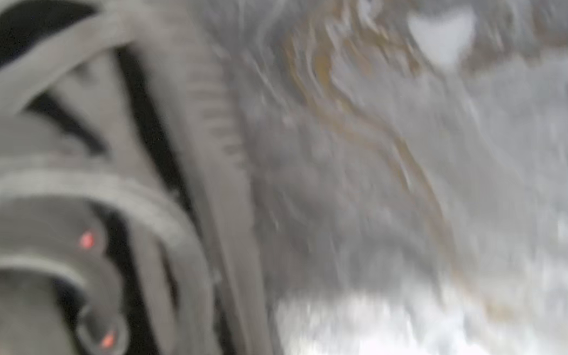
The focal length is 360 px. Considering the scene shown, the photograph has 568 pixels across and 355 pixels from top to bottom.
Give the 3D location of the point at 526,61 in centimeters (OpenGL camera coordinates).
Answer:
(8.2, 3.7, -13.1)

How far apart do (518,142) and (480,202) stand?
23mm

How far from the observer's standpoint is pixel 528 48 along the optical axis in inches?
5.16

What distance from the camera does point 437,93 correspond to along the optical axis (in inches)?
5.16

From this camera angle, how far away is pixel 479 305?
136 mm

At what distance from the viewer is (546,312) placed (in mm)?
136

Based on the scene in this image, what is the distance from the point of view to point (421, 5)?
12.9 centimetres

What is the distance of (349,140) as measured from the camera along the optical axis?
131 millimetres

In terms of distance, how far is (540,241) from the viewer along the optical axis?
135 mm

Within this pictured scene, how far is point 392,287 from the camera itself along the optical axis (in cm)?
13.5

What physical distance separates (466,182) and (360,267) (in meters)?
0.046

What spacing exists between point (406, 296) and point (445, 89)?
2.75 inches

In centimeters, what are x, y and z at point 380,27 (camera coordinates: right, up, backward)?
(3.3, 4.8, -13.0)

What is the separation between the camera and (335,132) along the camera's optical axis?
0.430 ft

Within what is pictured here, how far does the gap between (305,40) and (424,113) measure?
48mm

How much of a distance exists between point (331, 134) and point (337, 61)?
0.024m

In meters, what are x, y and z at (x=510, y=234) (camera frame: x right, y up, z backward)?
(0.079, -0.019, -0.134)

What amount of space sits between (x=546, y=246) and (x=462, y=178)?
0.037 m
